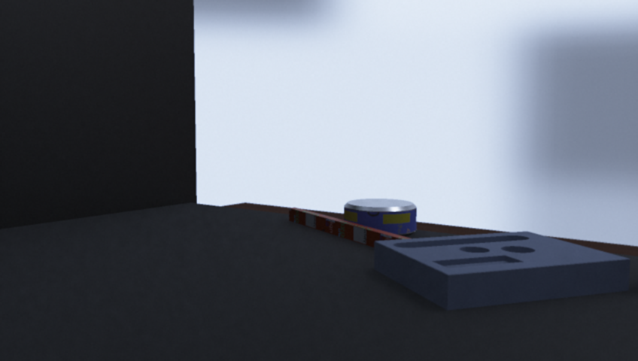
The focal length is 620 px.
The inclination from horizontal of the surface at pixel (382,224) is 90 degrees.
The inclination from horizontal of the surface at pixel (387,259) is 90 degrees.
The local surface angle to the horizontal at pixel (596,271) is 90 degrees.
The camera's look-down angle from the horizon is 6 degrees.
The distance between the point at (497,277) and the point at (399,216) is 252 millimetres.
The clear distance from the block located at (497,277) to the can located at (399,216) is 122 millimetres.
